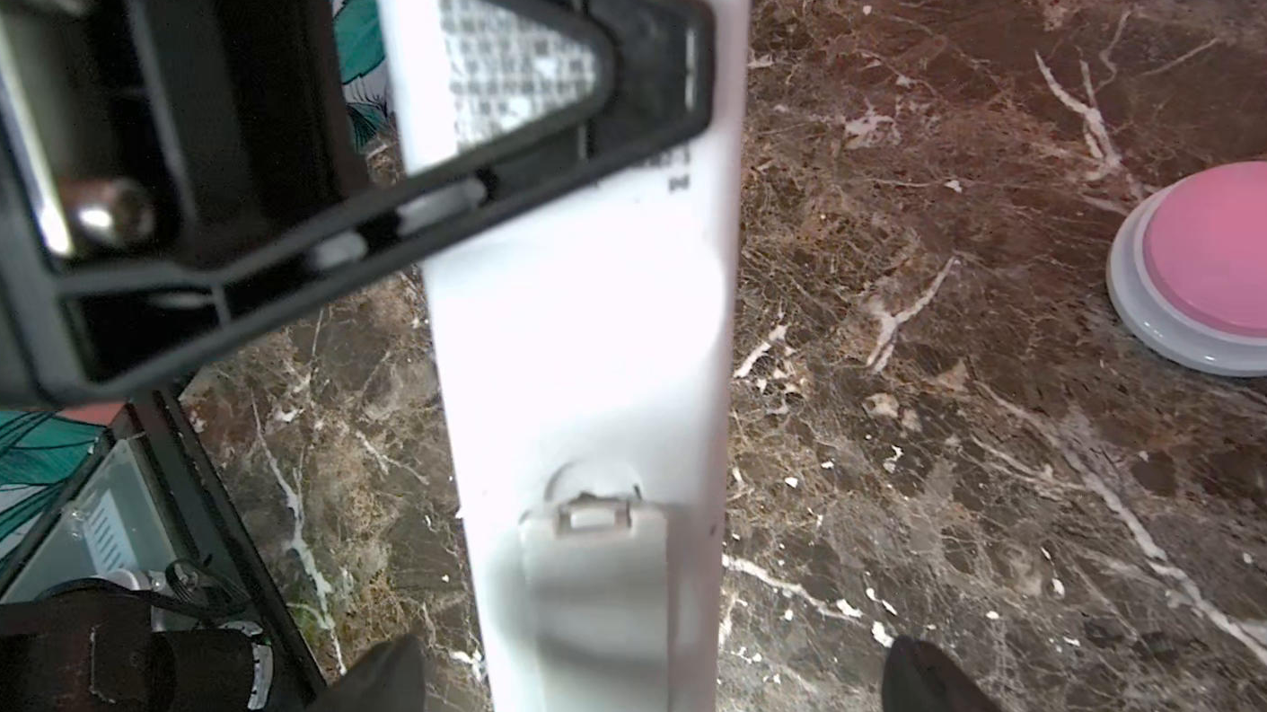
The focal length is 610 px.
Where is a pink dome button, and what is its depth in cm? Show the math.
Position in the image: (1262, 237)
Opposite edges: (1263, 162), (1263, 338)
Size in pixels = 338 - 162 = 176 px
True size: about 7.1 cm
Distance = focal length * true size / size in pixels = 610 * 7.1 / 176 = 24.6 cm
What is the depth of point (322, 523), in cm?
42.9
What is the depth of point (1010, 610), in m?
0.261
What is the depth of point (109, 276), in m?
0.063
